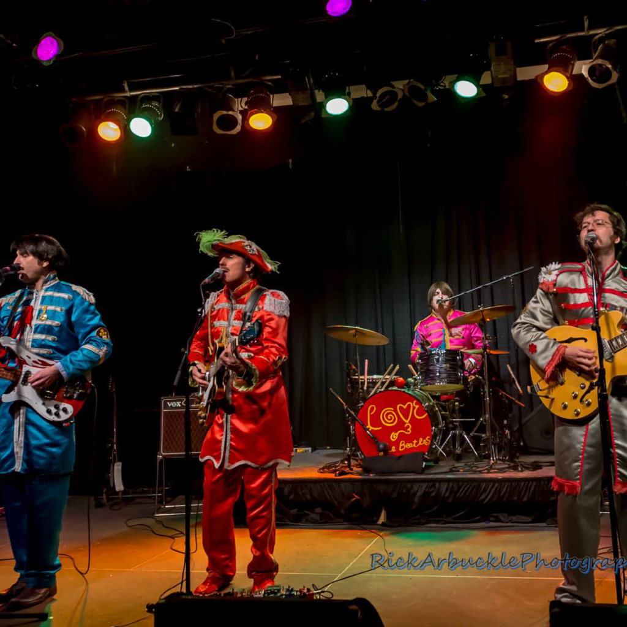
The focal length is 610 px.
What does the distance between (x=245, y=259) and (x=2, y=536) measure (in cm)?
396

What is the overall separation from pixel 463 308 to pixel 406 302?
0.81 m

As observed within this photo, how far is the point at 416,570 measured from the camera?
4.05m

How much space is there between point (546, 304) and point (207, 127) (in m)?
4.53

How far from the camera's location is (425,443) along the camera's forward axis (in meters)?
5.76

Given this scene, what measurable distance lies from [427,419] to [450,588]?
220cm

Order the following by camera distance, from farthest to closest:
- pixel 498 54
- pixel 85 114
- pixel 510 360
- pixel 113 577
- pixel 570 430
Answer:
pixel 510 360 → pixel 85 114 → pixel 498 54 → pixel 113 577 → pixel 570 430

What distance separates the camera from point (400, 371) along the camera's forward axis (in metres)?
8.64

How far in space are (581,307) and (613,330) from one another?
0.24 meters

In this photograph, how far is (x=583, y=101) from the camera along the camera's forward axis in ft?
21.7

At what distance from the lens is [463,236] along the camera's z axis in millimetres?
8438

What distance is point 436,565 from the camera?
417 centimetres

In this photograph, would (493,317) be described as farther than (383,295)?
No

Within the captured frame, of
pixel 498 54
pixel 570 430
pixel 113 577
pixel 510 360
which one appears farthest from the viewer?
pixel 510 360

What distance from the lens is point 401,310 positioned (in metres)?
8.66

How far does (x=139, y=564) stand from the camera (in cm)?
450

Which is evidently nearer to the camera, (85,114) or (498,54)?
(498,54)

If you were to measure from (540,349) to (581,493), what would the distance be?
2.47 ft

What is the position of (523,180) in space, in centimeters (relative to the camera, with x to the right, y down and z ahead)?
(282, -179, 813)

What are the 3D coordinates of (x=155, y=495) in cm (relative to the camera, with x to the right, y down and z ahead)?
(-186, 214, 712)

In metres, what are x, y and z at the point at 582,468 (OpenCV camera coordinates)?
(1.35, 0.78, 3.04)

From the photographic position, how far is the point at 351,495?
5668 mm

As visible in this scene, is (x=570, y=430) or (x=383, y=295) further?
(x=383, y=295)
